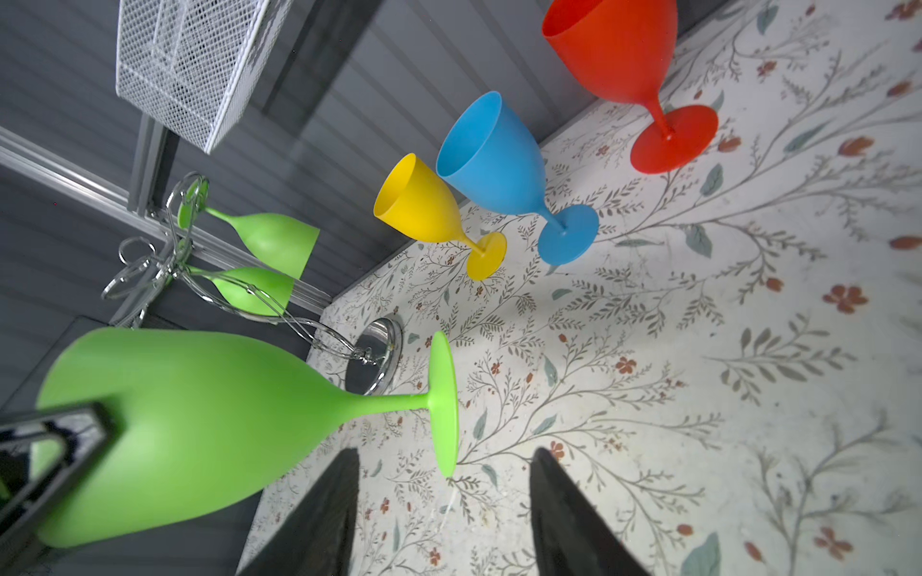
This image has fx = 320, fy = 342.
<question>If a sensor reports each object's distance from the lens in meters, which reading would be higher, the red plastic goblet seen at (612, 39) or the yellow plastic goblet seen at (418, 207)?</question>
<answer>the yellow plastic goblet</answer>
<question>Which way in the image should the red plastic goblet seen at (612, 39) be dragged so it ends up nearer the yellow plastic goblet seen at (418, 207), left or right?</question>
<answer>left</answer>
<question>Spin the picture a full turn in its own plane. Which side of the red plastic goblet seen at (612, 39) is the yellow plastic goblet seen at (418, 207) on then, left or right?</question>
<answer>left</answer>
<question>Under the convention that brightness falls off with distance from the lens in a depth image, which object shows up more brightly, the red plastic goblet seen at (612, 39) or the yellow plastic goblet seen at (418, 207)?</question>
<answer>the red plastic goblet</answer>
